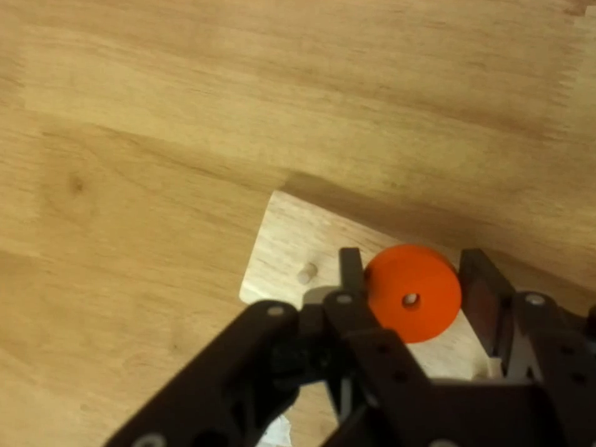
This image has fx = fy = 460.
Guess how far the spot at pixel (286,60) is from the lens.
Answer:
Approx. 19.4 cm.
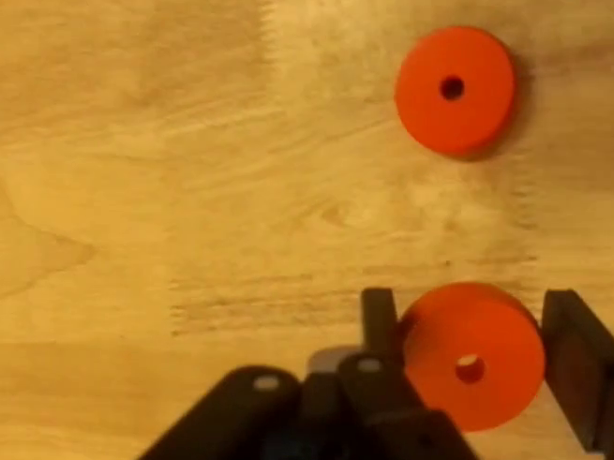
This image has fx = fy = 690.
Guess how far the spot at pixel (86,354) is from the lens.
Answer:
Approx. 28.3 cm.
